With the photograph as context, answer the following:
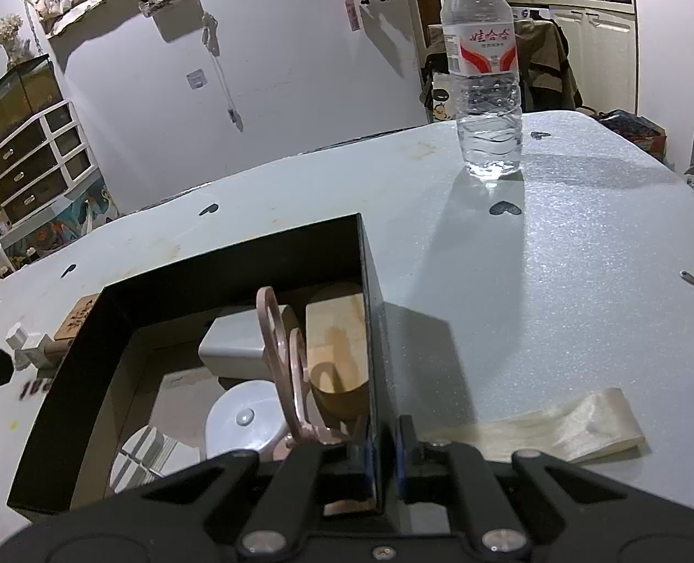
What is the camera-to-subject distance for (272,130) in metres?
1.216

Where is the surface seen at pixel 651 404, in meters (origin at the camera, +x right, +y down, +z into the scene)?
(0.155, 0.060, 0.160)

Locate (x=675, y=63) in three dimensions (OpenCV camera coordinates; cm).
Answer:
(123.1, -91.0, 103.9)

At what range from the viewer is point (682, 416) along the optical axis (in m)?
0.147

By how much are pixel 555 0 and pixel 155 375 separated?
2663 mm

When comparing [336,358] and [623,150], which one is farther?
[623,150]

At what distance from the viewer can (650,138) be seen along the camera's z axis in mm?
1259

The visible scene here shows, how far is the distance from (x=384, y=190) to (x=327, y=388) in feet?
0.854

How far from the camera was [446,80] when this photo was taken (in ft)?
3.491

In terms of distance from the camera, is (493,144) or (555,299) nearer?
(555,299)

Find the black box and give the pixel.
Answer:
(368,294)

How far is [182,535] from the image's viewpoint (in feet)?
0.165

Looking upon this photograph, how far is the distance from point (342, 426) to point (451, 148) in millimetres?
366

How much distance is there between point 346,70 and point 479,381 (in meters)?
1.141

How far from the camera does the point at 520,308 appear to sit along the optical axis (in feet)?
0.780

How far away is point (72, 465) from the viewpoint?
18.2 cm

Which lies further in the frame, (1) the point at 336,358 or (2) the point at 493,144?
(2) the point at 493,144

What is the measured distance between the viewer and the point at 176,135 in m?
1.207
